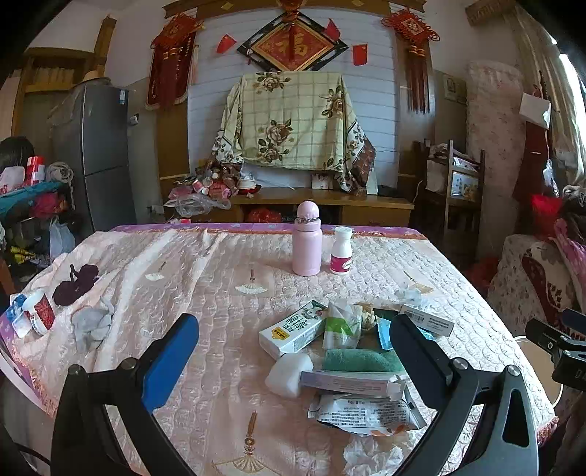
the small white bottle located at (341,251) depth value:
50.3 centimetres.
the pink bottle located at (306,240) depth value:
48.4 centimetres.
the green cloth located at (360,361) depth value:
25.5 centimetres.
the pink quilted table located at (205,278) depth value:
50.5 centimetres.
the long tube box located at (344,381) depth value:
21.4 centimetres.
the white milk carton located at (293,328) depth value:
31.8 centimetres.
